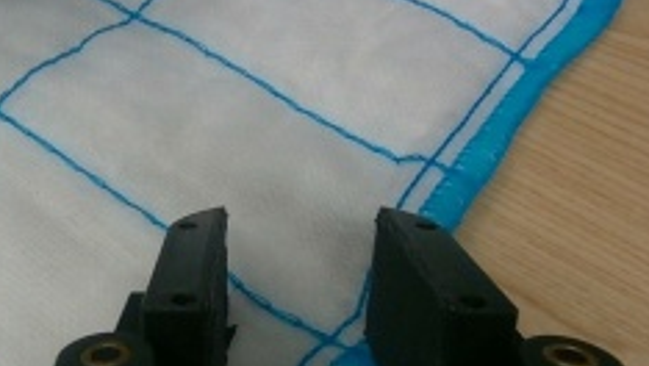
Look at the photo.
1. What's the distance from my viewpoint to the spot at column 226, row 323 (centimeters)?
10.5 cm
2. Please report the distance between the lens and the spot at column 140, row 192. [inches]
4.9 in
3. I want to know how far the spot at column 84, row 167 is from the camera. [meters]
0.126 m
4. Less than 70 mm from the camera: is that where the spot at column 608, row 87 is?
no
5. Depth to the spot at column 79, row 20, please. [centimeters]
15.2 cm
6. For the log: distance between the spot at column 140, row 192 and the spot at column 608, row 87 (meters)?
0.111 m
